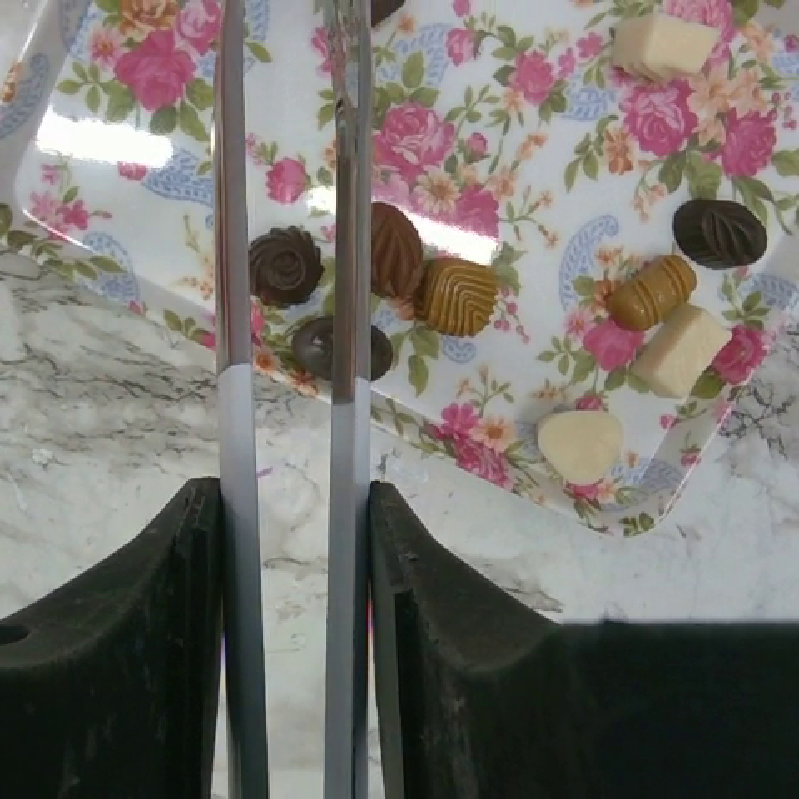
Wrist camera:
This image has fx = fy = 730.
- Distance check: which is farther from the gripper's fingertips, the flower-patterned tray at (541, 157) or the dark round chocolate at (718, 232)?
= dark round chocolate
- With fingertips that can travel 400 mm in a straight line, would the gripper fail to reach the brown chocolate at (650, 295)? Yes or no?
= No.
